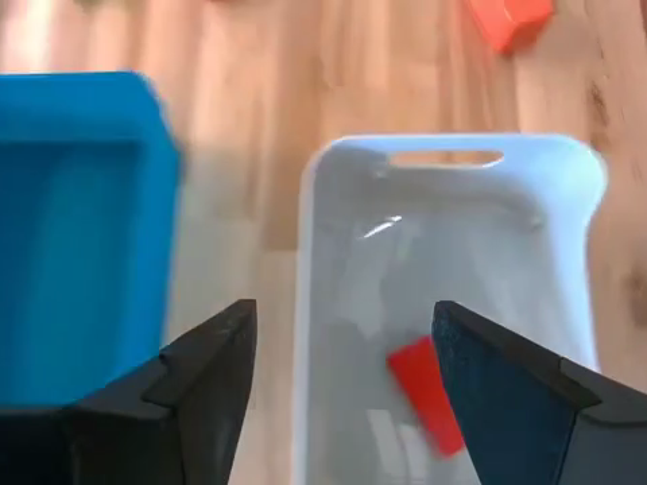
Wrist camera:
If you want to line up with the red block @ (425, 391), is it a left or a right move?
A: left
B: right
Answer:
B
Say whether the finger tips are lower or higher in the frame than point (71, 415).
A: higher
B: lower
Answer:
A
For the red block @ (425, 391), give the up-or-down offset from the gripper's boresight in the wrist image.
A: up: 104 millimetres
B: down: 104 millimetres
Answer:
B
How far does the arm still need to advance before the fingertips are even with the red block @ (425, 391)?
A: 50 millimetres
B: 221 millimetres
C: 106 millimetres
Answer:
C
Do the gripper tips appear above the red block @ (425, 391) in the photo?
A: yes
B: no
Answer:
A
